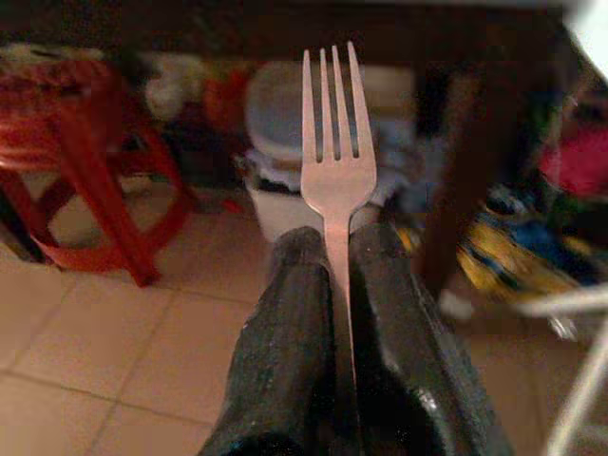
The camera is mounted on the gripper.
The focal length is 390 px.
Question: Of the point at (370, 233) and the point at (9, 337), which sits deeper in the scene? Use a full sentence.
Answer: Between the point at (370, 233) and the point at (9, 337), the object deeper in the scene is the point at (9, 337).

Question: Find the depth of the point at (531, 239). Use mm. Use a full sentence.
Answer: The point at (531, 239) has a depth from the camera of 830mm.

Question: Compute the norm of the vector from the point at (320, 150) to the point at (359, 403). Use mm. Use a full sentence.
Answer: The direct distance between the point at (320, 150) and the point at (359, 403) works out to 78mm.

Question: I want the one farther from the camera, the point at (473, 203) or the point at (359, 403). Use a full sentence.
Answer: Between the point at (473, 203) and the point at (359, 403), the greater distance from the camera belongs to the point at (473, 203).

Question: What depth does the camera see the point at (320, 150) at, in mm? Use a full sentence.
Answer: Measured from the camera, the point at (320, 150) is 123mm away.

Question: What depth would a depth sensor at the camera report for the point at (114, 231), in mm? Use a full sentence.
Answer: The estimated depth of the point at (114, 231) from the camera is 847mm.

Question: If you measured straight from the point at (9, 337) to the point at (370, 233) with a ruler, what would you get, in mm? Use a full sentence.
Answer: The real-world distance between the point at (9, 337) and the point at (370, 233) is approximately 1100mm.

